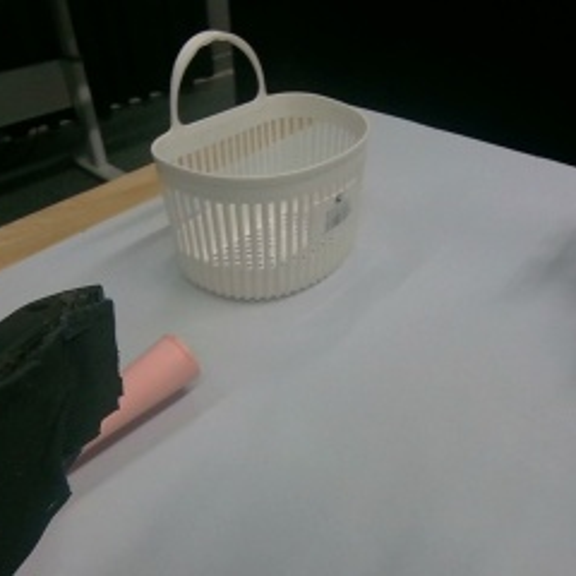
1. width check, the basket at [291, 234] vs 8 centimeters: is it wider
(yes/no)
yes
